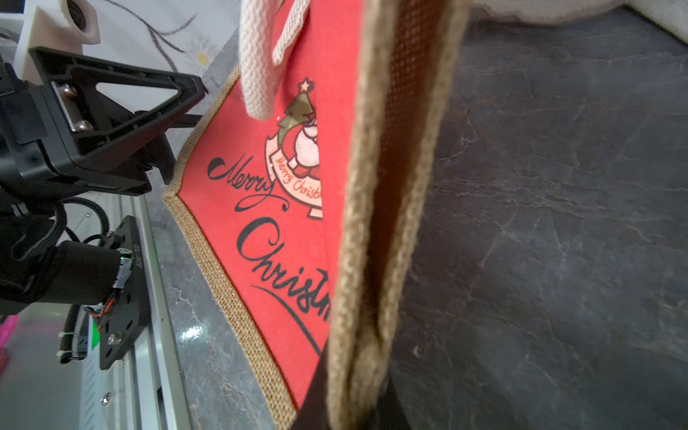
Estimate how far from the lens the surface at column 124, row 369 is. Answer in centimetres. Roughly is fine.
Approximately 26 cm.
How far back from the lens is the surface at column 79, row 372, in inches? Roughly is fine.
I'd say 12 in.
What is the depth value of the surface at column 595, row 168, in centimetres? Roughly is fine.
12 cm, roughly.
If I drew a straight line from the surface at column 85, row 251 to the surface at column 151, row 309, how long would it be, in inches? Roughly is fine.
Roughly 4 in.
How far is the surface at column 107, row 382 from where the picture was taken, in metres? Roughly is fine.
I'd estimate 0.26 m.
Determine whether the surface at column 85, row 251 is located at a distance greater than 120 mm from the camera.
Yes.
